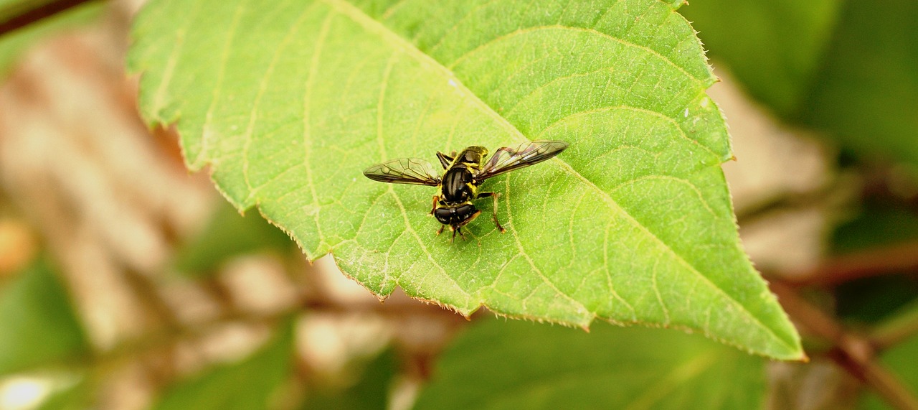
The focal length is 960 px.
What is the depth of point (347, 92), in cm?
8.3
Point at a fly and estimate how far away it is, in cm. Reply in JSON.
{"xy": [462, 177], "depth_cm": 8.9}
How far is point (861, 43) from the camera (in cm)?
13.1
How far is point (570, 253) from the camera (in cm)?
6.9
